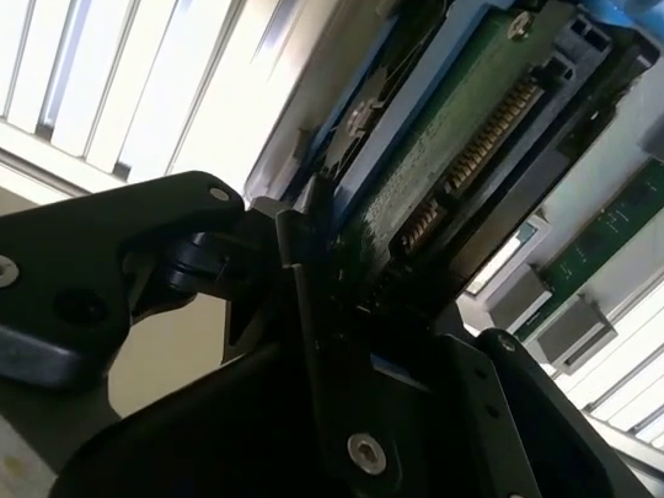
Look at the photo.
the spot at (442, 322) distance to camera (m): 0.12
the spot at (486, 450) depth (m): 0.08
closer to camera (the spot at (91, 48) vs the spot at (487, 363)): spot at (487, 363)
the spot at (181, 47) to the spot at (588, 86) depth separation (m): 0.13
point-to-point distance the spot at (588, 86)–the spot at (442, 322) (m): 0.06
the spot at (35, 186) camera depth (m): 0.26
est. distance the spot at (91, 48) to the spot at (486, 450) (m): 0.23
